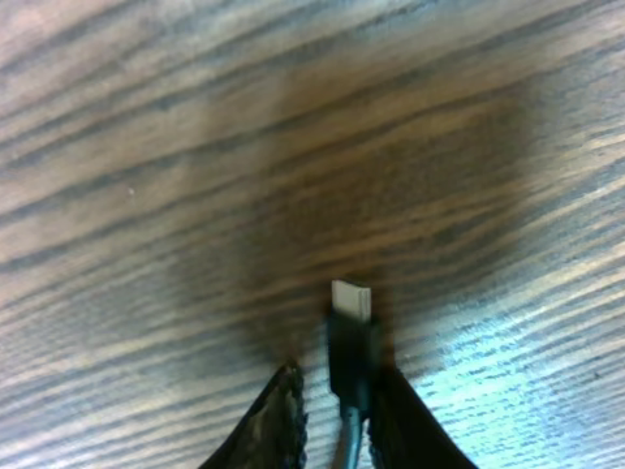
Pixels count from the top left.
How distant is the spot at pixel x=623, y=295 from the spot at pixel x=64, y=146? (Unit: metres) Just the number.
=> 0.115
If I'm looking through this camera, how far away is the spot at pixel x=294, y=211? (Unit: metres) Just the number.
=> 0.084
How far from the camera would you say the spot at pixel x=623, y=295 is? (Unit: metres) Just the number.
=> 0.081
